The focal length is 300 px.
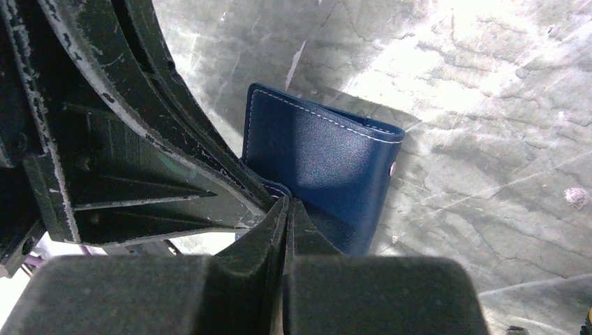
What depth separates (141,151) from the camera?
0.107 meters

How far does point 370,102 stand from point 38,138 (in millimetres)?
113

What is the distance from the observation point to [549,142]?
0.322ft

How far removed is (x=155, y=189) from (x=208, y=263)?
0.315ft

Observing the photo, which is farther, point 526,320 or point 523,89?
point 526,320

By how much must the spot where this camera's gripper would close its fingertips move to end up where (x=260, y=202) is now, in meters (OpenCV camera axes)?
(-0.013, -0.003, -0.014)

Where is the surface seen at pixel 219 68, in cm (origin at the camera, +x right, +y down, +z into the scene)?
(-4.6, -5.5, 16.8)

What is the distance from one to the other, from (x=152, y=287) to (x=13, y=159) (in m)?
0.076

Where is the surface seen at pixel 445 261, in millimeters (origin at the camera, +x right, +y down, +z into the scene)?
(16, 10, 33)

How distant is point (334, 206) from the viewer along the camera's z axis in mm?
137

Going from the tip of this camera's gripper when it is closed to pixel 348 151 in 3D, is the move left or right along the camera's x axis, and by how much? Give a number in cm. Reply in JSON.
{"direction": "right", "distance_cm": 2.5}

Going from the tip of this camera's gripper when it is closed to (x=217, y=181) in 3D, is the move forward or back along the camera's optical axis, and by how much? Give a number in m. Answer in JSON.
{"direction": "back", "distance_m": 0.032}

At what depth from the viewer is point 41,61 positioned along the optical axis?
2.87 inches

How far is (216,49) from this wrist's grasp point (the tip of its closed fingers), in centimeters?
9.3

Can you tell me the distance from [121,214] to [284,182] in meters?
0.072

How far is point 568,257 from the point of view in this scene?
0.349ft

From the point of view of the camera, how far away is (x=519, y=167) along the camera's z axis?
0.105 m

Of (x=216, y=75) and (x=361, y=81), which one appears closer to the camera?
(x=361, y=81)

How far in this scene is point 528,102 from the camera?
0.098 meters

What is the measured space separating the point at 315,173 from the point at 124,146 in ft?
0.248

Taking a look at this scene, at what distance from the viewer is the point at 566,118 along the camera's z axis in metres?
0.094

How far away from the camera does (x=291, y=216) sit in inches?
4.49

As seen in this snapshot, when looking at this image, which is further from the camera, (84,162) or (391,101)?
(391,101)

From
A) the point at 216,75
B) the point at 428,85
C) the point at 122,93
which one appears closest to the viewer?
the point at 122,93

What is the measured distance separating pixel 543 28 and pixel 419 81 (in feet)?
0.125

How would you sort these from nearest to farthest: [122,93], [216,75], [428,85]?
[122,93], [428,85], [216,75]

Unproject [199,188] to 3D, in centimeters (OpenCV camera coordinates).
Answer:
(-4.1, 0.9, 12.2)
